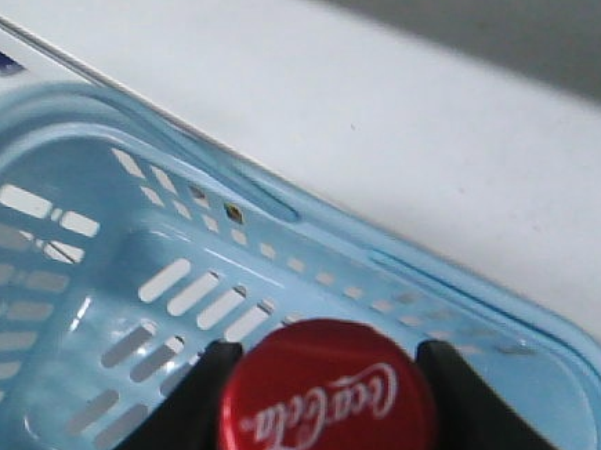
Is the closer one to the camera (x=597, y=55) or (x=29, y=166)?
(x=29, y=166)

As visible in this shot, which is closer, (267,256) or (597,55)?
(267,256)

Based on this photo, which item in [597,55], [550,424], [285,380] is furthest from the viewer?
[597,55]

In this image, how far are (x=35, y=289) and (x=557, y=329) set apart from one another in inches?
10.64

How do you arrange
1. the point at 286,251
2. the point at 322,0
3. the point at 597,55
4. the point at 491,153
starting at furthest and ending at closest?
the point at 322,0, the point at 597,55, the point at 491,153, the point at 286,251

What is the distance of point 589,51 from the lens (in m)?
0.44

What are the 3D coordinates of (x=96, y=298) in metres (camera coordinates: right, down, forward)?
(-0.120, 0.044, 0.410)

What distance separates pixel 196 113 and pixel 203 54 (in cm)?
6.3

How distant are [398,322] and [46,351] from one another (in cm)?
20.1

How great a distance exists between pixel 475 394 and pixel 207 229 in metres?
0.31

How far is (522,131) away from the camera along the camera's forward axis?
0.41 meters

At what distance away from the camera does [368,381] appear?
86mm

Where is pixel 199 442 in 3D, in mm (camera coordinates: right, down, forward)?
(-12, 27, 86)

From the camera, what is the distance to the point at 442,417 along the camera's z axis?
0.10m

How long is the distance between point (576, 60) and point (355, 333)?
0.40m

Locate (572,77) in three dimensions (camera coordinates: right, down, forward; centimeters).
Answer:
(17.2, -9.3, 42.7)

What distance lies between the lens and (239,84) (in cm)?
48.0

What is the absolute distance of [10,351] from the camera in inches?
14.94

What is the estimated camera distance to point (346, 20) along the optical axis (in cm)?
50.4

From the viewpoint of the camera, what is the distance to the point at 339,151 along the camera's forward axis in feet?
1.40

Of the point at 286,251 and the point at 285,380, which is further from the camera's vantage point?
the point at 286,251

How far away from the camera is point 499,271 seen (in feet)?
1.16

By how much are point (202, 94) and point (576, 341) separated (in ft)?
1.09
